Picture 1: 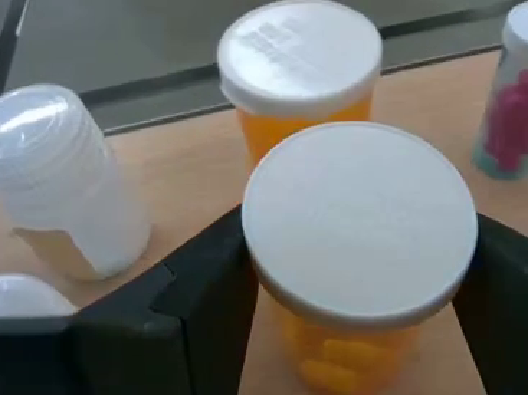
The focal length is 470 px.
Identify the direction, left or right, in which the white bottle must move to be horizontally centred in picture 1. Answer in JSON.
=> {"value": "right"}
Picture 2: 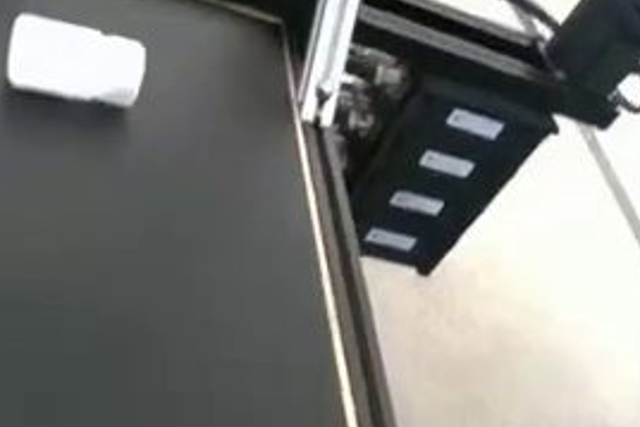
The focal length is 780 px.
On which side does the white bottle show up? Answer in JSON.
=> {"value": "left"}
